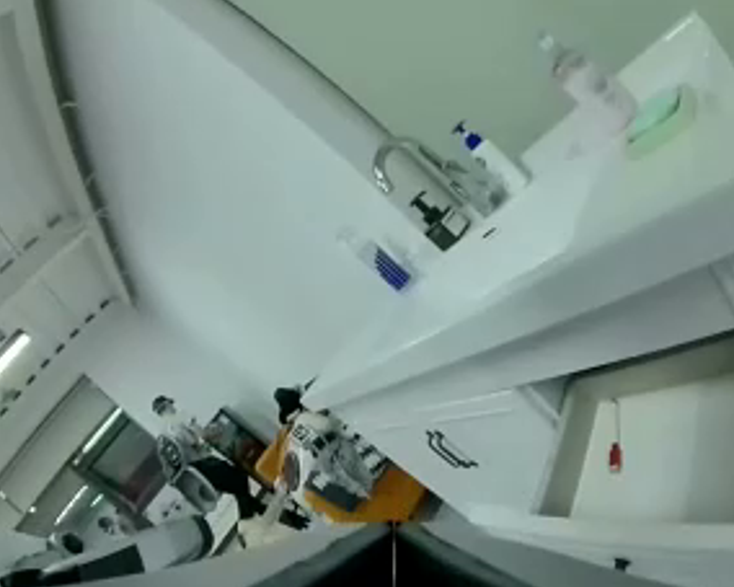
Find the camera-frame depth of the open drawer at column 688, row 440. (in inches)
It's roughly 12.9 in from the lens.
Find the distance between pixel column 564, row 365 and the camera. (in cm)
Close to 39.1 cm.
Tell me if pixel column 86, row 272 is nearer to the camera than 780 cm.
Yes
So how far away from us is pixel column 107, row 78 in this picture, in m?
It's about 1.432 m away.
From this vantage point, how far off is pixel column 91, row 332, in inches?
Pixel column 91, row 332 sits about 160.1 in away.
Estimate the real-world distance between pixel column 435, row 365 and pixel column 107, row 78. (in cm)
My estimate is 183.8 cm.
